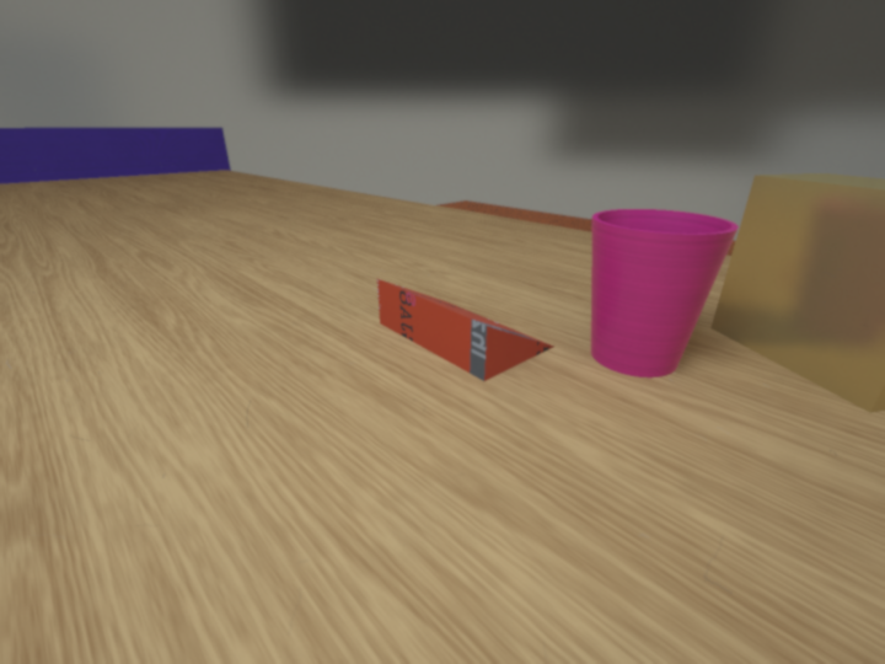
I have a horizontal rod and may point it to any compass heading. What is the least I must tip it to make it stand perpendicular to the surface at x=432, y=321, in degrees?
0°
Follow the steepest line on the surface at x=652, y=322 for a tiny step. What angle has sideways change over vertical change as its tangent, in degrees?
7°
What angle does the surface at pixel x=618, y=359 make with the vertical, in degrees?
7°
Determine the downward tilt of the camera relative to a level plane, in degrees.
25°
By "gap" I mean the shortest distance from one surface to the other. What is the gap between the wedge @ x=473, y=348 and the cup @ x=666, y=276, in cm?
2.3 cm
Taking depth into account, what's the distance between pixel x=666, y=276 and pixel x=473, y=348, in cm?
10.9 cm
